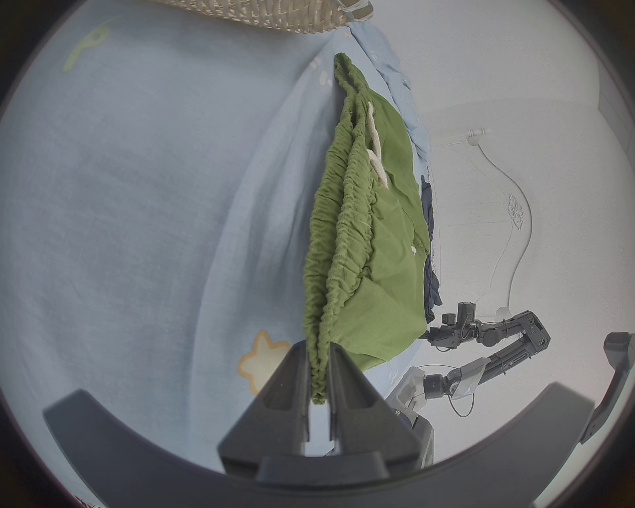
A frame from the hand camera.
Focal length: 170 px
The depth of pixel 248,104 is 7.6 cm.
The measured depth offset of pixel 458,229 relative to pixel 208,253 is 79.4 cm.
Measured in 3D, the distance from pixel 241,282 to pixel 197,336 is 3.2 cm.
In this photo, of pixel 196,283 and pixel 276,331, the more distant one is pixel 276,331.
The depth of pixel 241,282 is 7.8 cm.
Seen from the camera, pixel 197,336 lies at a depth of 6.0 cm.
